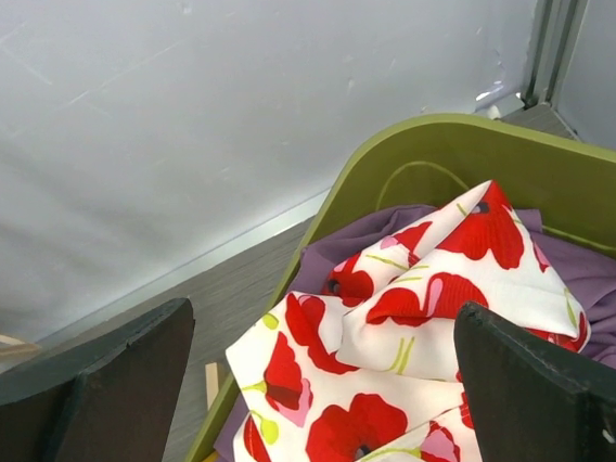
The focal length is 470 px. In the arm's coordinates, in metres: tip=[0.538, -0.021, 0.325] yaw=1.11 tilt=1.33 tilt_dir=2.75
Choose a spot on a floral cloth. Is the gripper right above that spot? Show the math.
Floral cloth: pixel (356, 437)
Going straight down, the gripper lands at: (352, 347)
Offset right in the image ≈ -0.015 m
Offset up in the image ≈ -0.029 m
Image right, in the arm's axes = (cos(yaw), sin(yaw)) = (cos(1.11), sin(1.11)) = (0.445, 0.896)
Image up, in the arm's axes = (-sin(yaw), cos(yaw)) = (-0.896, 0.445)
Move = offset right * image right + offset up * image up = -0.015 * (0.445, 0.896) + (-0.029) * (-0.896, 0.445) = (0.019, -0.026) m
Target = tip + move = (0.538, -0.021) + (0.019, -0.026) = (0.557, -0.047) m
Distance to move = sqrt(0.019^2 + (-0.026)^2) = 0.032 m
Lined up (within 0.02 m)? 0.032 >= 0.02, so no
